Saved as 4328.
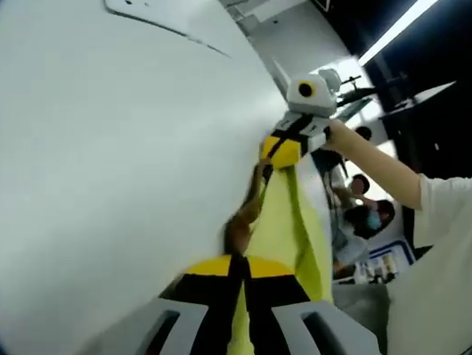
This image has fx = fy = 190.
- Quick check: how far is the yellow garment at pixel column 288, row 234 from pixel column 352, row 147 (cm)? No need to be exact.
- Estimated: 24 cm.
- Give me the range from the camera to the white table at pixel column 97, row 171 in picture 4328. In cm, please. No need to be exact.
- Maybe 7 cm.
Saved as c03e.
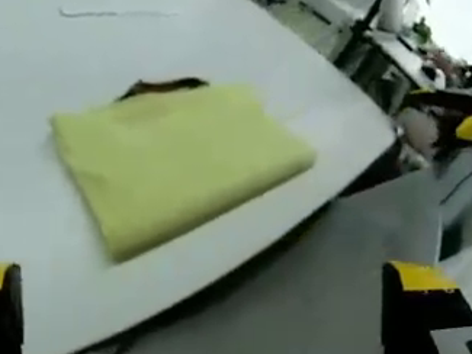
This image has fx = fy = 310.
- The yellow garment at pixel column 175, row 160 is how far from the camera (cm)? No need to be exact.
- It's roughly 38 cm from the lens.
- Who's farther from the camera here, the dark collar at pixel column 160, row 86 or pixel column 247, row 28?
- Farther: pixel column 247, row 28
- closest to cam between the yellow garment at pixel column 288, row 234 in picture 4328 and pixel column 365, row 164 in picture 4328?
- The yellow garment at pixel column 288, row 234 in picture 4328.
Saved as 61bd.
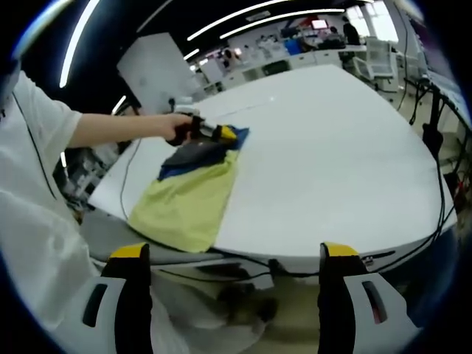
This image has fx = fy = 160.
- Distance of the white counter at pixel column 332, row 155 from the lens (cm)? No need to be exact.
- Approximately 27 cm.
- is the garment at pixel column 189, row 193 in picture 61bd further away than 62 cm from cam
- No.
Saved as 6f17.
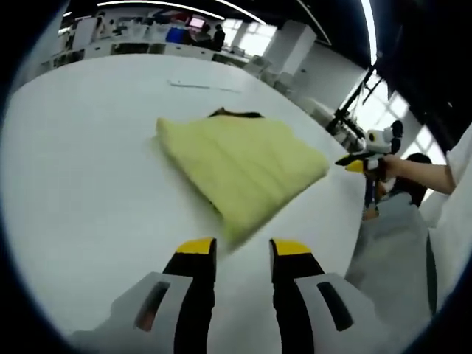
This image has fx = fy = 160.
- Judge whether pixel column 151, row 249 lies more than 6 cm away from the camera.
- Yes.
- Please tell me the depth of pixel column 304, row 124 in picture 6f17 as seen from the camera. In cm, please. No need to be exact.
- I'd say 60 cm.
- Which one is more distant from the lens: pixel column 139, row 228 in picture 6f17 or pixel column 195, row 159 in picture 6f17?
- Pixel column 195, row 159 in picture 6f17 sits farther back.
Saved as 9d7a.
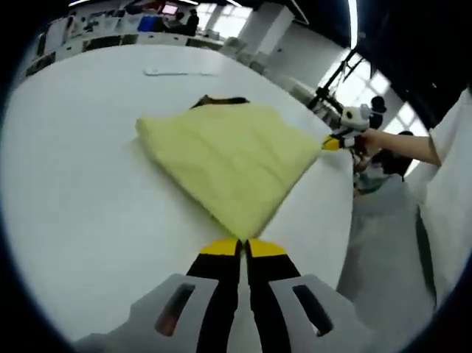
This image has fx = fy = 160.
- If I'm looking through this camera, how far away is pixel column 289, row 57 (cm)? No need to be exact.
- About 359 cm.
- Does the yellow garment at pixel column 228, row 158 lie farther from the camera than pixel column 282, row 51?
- No.
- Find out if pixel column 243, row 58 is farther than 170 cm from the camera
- Yes.
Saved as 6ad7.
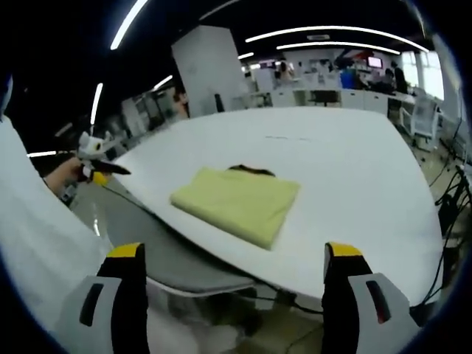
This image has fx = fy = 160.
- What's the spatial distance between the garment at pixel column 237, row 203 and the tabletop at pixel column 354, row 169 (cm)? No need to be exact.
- Looks like 38 cm.
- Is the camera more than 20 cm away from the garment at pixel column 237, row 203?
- Yes.
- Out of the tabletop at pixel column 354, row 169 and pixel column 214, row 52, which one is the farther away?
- I'd go with pixel column 214, row 52.
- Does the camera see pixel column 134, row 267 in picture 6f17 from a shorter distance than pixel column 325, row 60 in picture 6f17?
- Yes.
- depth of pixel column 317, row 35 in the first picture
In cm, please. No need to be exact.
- Approximately 328 cm.
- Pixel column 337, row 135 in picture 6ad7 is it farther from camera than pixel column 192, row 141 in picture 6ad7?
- No.
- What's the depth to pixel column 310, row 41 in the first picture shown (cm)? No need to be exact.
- That's 340 cm.
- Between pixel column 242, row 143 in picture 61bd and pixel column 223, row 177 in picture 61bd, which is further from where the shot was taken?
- That would be pixel column 242, row 143 in picture 61bd.
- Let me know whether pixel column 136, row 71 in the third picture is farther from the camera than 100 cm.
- Yes.
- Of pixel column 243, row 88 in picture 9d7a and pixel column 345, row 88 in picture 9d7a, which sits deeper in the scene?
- Pixel column 345, row 88 in picture 9d7a is farther.
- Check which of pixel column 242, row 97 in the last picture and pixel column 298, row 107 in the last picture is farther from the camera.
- Pixel column 242, row 97 in the last picture.
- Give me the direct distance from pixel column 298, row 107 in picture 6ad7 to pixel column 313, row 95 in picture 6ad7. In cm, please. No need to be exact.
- roughly 243 cm
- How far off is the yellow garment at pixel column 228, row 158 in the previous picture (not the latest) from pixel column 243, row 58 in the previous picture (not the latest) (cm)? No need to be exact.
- Just about 346 cm.
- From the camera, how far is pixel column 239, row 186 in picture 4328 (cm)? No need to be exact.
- Depth: 17 cm.
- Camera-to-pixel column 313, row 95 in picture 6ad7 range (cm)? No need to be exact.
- 277 cm or so.
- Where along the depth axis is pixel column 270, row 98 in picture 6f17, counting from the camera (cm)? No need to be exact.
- I'd estimate 66 cm.
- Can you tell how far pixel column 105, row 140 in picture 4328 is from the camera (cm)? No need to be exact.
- 8 cm or so.
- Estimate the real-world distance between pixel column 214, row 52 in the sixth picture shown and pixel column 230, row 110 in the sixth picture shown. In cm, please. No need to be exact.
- Best guess: 138 cm.
